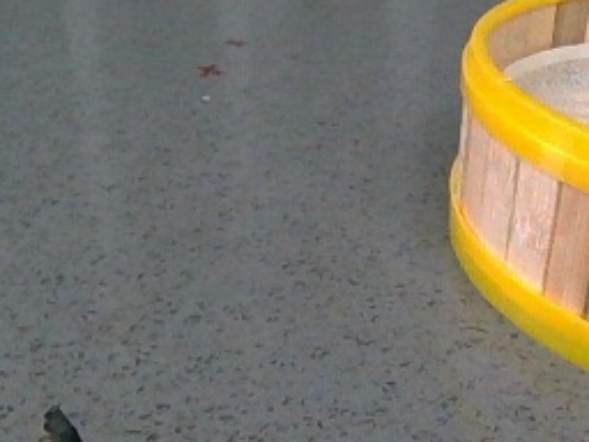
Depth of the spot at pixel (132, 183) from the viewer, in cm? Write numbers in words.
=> Thirty-six centimetres
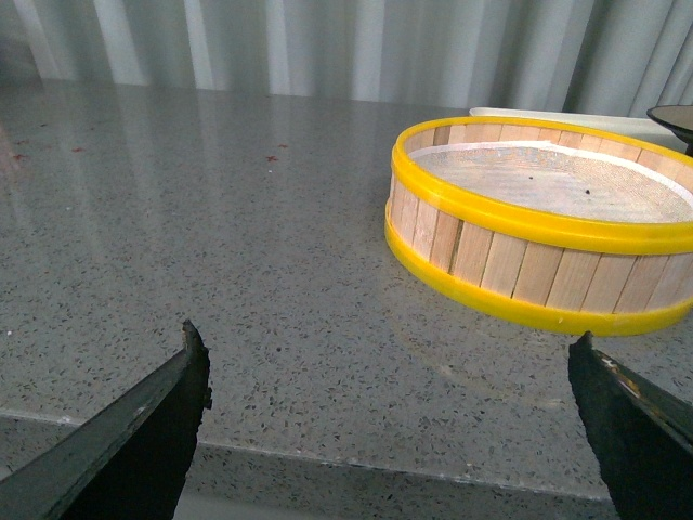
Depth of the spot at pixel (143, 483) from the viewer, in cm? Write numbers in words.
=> Seven centimetres
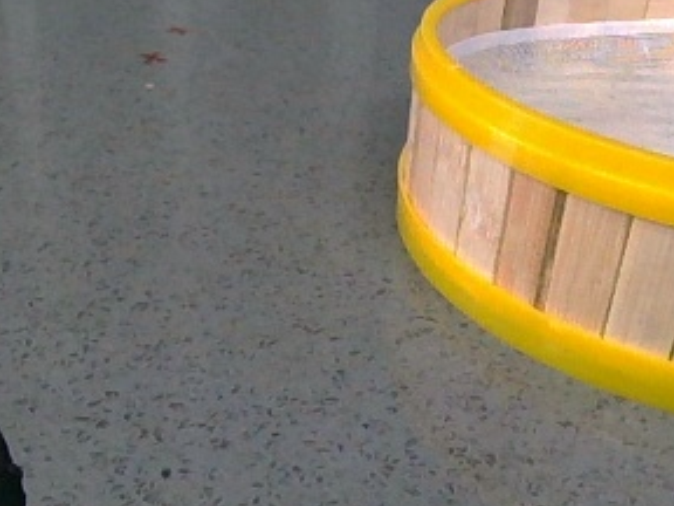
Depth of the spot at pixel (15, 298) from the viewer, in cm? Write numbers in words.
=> Twenty-seven centimetres
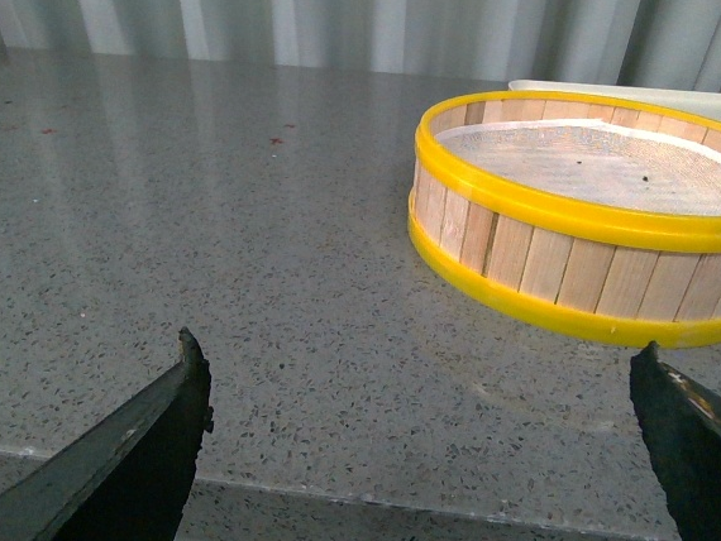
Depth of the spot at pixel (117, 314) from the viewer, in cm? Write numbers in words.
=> Twenty-four centimetres
